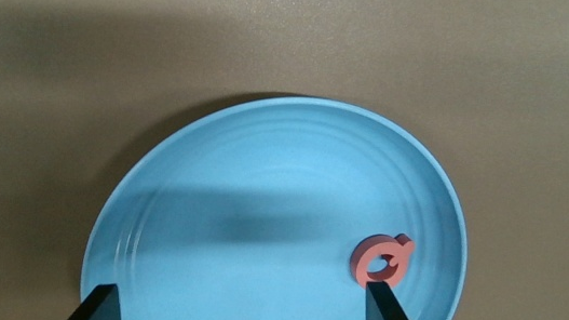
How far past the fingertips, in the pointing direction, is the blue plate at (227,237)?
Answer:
57 millimeters
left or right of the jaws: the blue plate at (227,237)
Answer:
Left
